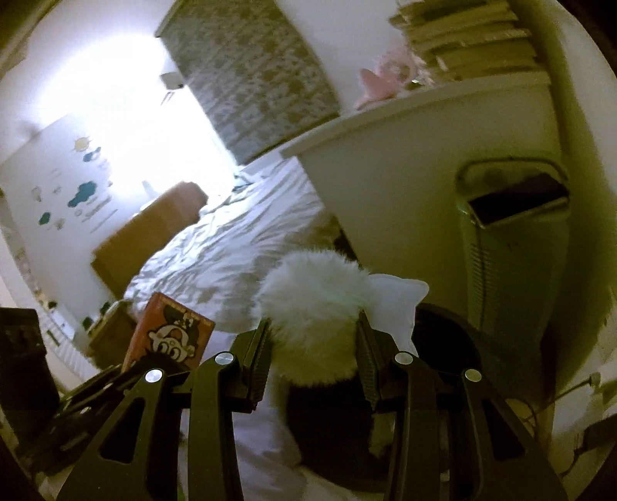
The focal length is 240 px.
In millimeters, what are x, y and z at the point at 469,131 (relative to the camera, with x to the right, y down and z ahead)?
(279, -222, 307)

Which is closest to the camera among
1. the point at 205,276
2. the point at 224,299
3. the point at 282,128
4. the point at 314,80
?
the point at 224,299

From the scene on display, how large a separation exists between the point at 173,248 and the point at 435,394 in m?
2.421

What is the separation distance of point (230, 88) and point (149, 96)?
1178mm

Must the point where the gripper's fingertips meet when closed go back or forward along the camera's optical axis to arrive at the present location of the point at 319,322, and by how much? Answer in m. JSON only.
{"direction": "back", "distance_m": 0.026}

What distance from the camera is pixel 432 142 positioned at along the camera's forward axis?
0.357 metres

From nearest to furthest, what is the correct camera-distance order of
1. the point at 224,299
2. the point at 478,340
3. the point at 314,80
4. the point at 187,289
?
the point at 478,340, the point at 224,299, the point at 187,289, the point at 314,80

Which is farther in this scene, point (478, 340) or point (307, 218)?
point (307, 218)

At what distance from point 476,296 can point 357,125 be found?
38.6 centimetres

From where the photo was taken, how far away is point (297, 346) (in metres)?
0.101

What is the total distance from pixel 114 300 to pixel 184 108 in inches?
83.59

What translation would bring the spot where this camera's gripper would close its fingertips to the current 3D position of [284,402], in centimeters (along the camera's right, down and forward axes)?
(-3.5, 15.1, 13.8)

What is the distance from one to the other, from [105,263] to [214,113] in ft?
5.961

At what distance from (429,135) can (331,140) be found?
19.7cm

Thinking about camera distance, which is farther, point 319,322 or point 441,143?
point 441,143

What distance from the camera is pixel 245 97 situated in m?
1.620

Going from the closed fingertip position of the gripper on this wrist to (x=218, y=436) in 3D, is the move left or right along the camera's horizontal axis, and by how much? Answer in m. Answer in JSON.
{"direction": "left", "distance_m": 0.025}

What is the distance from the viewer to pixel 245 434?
0.211 metres

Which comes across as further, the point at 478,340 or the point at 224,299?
the point at 224,299

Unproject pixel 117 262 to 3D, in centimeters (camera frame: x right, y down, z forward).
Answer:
(-192.9, 5.3, 181.4)

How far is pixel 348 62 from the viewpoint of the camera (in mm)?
1150

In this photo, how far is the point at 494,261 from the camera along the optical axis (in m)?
0.276

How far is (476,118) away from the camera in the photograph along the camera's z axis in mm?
285

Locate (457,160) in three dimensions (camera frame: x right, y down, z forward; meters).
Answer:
(0.272, -0.178, 0.353)

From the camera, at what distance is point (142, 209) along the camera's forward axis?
2088 mm

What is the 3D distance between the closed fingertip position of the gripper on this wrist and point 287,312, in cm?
2.7

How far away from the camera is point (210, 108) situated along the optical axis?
1.821 meters
